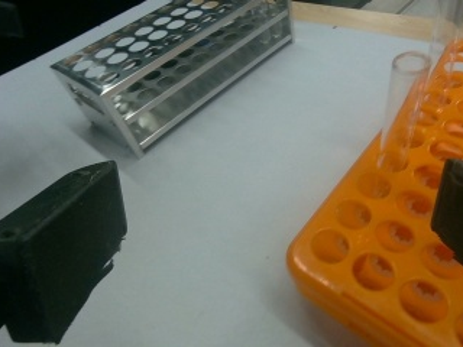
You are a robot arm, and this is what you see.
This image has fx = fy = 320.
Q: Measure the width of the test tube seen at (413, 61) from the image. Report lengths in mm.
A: Around 14 mm
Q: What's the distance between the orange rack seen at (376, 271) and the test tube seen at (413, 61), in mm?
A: Around 94 mm
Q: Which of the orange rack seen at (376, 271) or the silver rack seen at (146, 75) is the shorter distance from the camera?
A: The orange rack
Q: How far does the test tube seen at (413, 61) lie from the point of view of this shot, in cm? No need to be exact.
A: Around 13 cm
